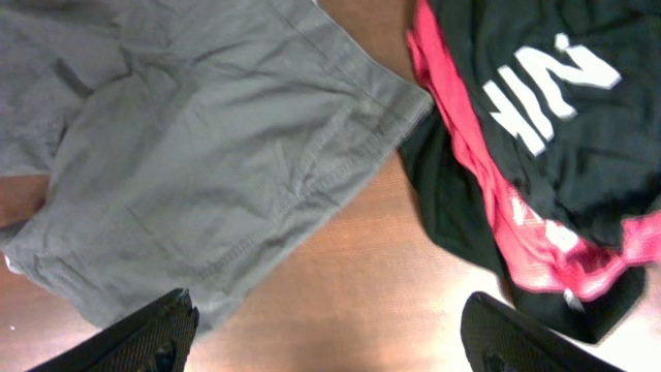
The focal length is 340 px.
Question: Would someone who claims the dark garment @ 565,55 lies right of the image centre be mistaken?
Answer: No

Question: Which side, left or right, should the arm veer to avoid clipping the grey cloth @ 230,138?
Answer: Right

